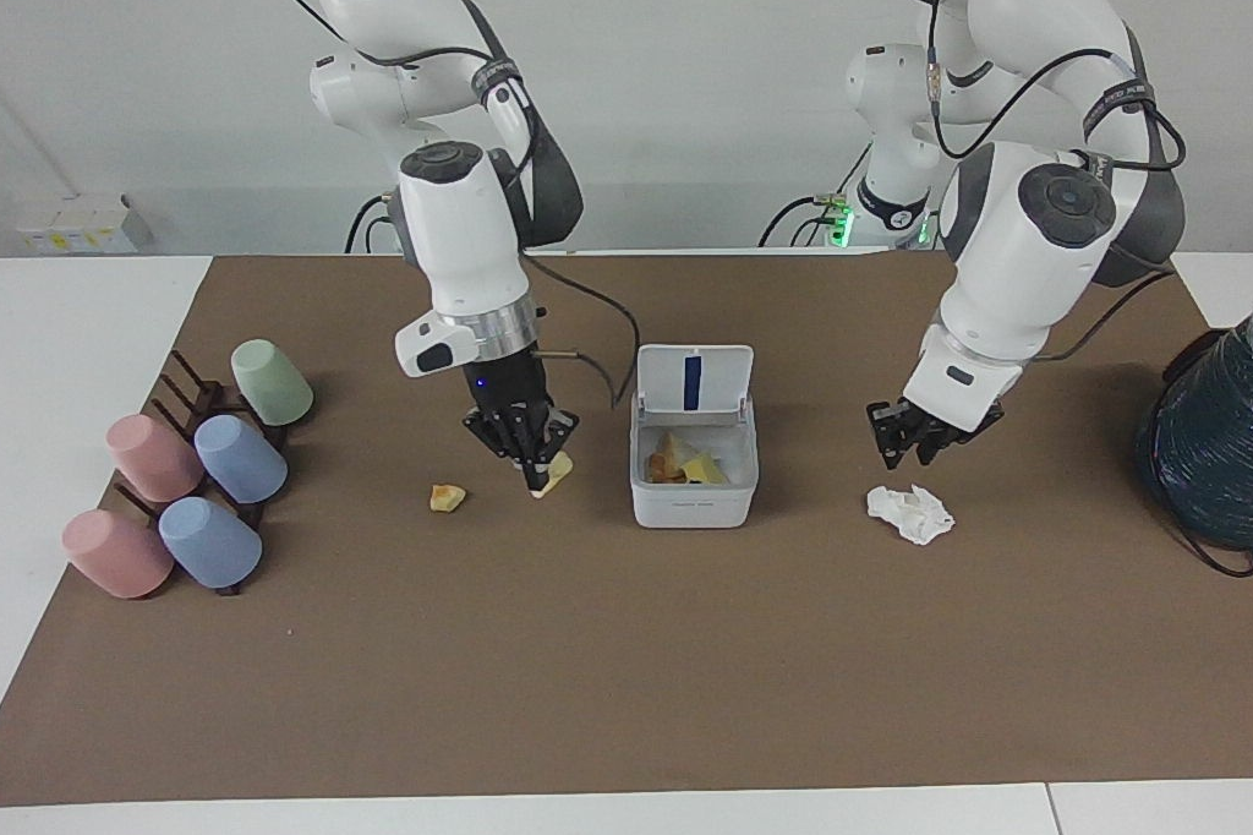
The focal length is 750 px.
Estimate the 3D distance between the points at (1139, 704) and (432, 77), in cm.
121.0
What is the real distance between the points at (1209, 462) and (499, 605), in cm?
86.2
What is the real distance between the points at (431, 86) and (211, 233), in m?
1.209
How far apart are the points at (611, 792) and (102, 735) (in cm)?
54.9
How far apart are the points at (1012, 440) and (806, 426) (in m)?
0.281
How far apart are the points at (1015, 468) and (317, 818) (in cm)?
92.3
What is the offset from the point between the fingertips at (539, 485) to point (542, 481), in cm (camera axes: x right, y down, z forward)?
0.7, -0.6, -1.7
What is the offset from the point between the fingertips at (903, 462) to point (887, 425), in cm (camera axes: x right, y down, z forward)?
-4.1, -4.2, -8.4
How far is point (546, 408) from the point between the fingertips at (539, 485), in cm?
11.8
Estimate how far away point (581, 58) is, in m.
1.625
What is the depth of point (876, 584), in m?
0.917
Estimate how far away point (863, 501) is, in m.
0.980
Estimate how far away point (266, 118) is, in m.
1.700
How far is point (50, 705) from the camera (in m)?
0.816
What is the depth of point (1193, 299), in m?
1.207
